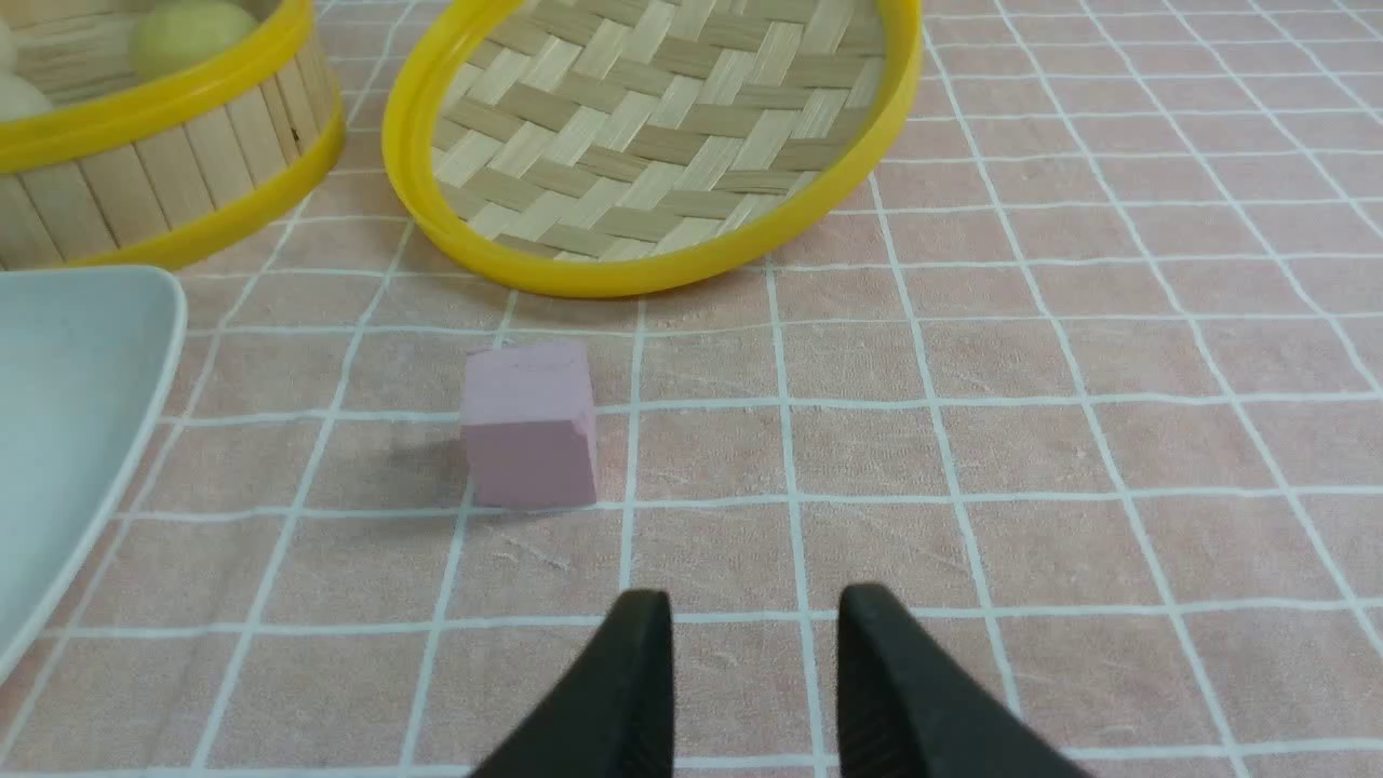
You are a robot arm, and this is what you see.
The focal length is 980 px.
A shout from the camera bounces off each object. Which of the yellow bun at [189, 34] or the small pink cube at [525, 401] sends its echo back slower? the yellow bun
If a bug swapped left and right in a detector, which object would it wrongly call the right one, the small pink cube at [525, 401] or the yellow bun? the yellow bun
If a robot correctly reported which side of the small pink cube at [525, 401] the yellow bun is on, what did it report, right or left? left
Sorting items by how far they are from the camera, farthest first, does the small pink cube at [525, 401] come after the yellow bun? yes
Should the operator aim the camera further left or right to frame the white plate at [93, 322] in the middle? left
